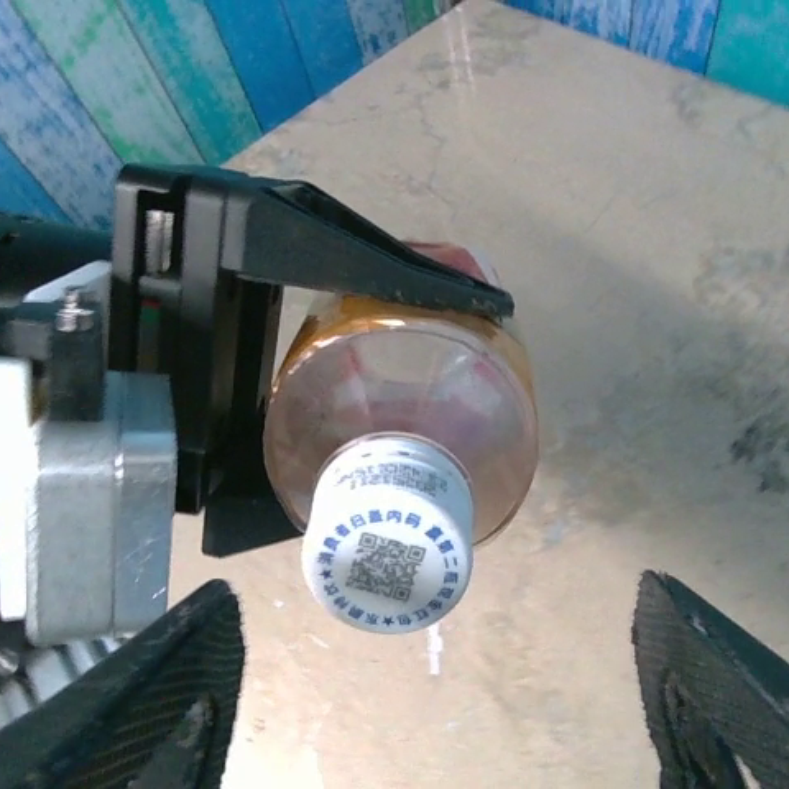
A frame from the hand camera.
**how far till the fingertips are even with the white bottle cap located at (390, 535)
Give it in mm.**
14 mm

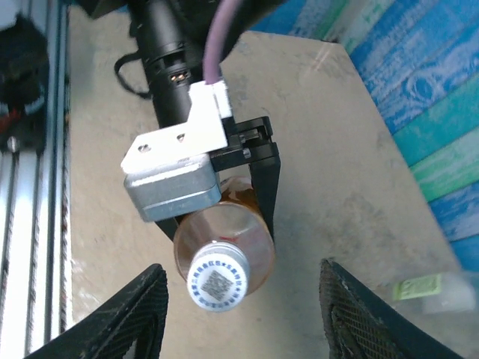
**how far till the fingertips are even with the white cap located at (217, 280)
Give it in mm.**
31 mm

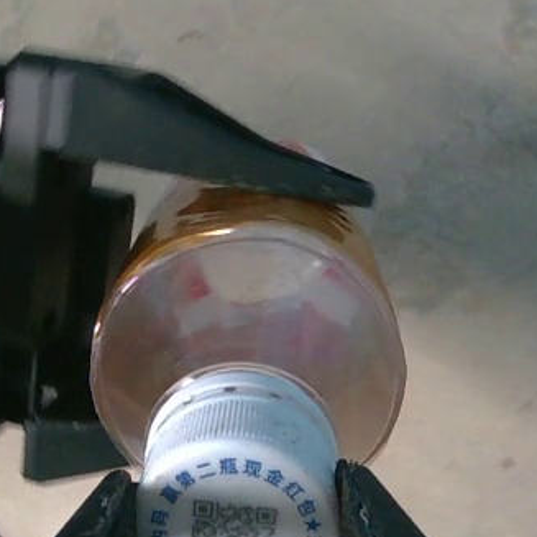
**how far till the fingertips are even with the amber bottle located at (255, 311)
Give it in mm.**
41 mm

